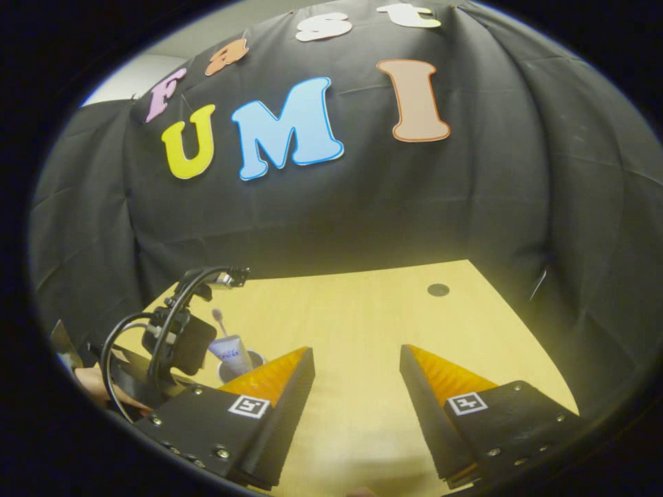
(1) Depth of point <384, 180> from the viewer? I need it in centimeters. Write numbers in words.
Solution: Fifty-two centimetres
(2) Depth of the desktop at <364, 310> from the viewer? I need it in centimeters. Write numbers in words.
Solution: Forty-seven centimetres
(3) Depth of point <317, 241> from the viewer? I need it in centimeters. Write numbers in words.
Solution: Sixty-five centimetres
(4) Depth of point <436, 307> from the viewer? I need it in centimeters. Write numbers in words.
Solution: Forty-two centimetres
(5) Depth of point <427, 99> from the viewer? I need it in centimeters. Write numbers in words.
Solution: Thirty-nine centimetres
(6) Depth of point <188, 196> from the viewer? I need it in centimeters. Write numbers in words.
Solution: Sixty-nine centimetres
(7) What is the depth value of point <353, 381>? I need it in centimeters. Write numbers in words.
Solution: Twenty-nine centimetres
